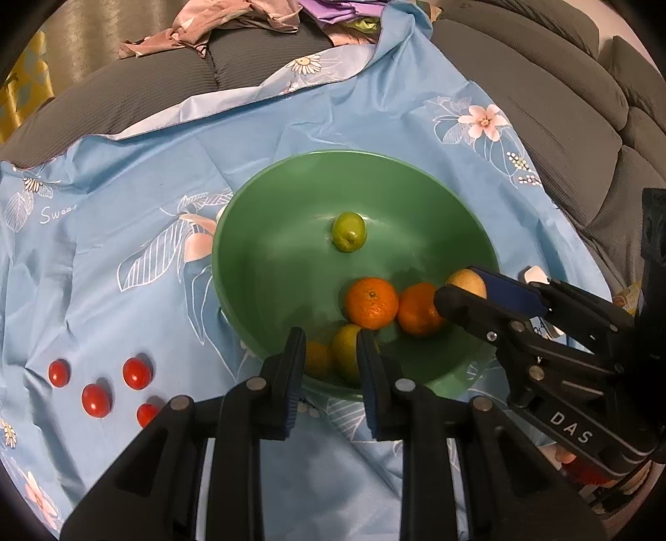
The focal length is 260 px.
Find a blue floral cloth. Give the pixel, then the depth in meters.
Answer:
[145,187], 0.276 meters

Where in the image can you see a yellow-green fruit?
(345, 354)

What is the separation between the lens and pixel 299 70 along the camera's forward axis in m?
0.37

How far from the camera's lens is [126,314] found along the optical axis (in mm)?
180

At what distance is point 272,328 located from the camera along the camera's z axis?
0.19 metres

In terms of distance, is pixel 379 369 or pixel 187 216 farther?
pixel 187 216

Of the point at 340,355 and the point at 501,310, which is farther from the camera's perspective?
the point at 340,355

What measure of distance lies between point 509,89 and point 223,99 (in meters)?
0.65

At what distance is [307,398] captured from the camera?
5.94 inches

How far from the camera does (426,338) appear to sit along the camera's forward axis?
0.19 metres

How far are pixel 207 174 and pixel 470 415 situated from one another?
34.8 centimetres

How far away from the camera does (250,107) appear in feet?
1.27

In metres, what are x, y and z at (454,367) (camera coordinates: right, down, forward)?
(0.070, 0.055, 0.129)

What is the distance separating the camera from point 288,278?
0.723 ft

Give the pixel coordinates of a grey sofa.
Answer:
(562, 104)

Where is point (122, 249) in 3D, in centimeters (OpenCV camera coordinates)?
(-23.8, -2.5, 21.3)

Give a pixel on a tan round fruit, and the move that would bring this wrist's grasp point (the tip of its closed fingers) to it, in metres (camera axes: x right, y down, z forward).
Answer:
[468, 282], offset (0.073, -0.029, -0.005)

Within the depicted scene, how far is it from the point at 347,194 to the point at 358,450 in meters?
0.23

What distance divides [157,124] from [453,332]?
50.3 cm

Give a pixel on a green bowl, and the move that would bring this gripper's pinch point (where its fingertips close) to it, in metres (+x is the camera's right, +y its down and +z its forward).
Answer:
(270, 270), offset (-0.055, -0.036, 0.086)

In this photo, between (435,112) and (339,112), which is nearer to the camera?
(339,112)

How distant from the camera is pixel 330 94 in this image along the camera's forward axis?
1.258 ft

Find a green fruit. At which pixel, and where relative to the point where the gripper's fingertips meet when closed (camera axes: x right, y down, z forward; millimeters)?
(349, 230), offset (14, -72, 97)
